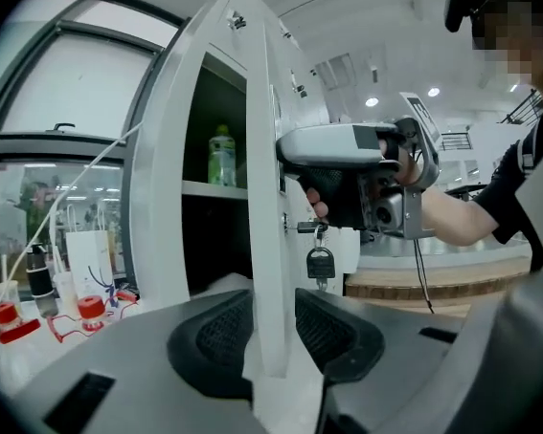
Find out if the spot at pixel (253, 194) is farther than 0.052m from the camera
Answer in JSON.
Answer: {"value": true}
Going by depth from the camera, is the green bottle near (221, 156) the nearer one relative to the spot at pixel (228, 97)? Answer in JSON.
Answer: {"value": false}
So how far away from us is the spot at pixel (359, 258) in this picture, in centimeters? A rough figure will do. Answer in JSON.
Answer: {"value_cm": 116}
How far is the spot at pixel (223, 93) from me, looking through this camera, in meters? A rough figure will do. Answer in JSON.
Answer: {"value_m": 0.25}
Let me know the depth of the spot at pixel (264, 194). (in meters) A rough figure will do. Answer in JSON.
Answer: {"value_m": 0.10}
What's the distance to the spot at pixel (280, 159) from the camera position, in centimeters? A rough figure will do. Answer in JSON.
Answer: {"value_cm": 10}
